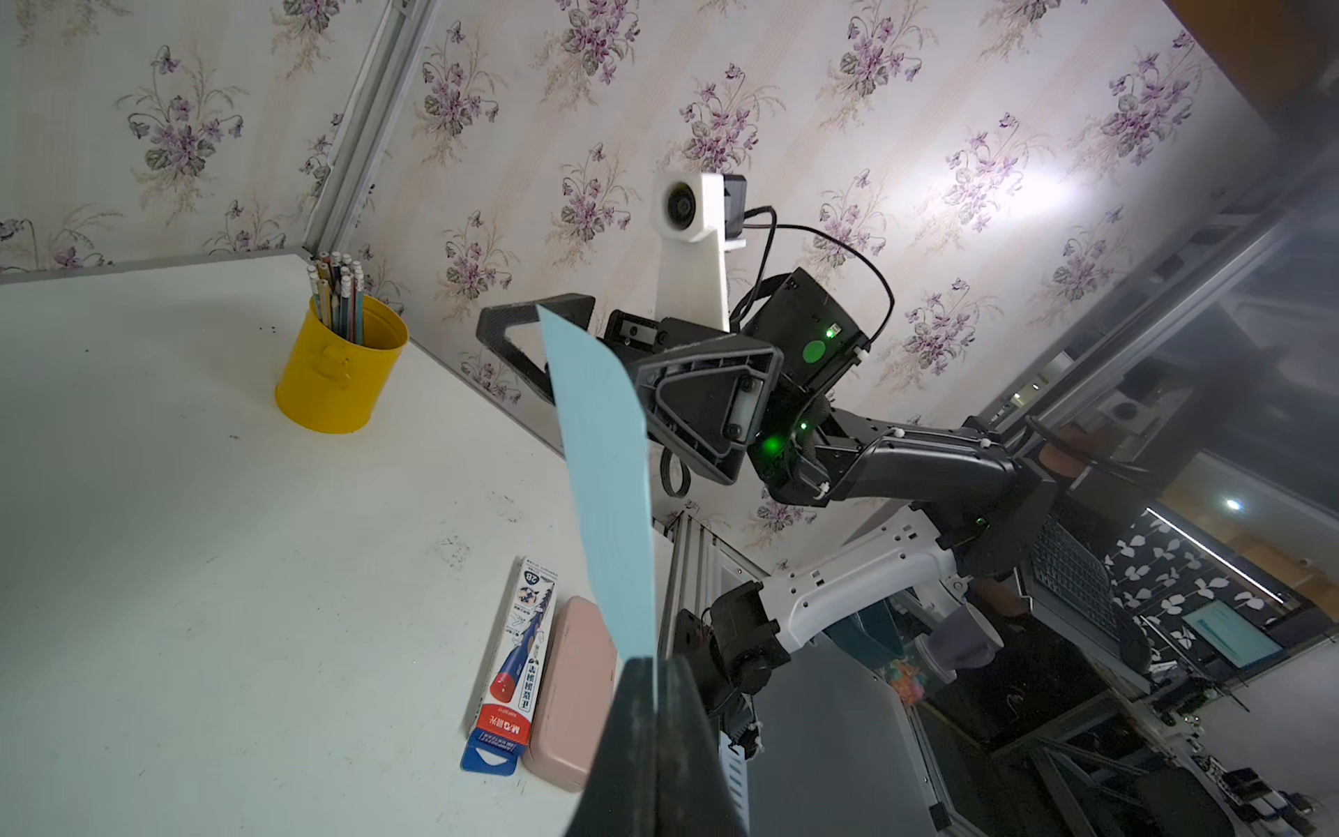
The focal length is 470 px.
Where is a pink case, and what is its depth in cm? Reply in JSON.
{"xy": [583, 658], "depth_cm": 48.7}
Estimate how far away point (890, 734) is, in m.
0.812
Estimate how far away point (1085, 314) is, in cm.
74.9
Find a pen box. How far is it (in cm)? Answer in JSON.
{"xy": [499, 736], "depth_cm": 39.5}
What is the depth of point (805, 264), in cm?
75.1
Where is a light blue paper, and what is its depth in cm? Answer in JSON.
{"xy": [630, 617], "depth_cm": 9.4}
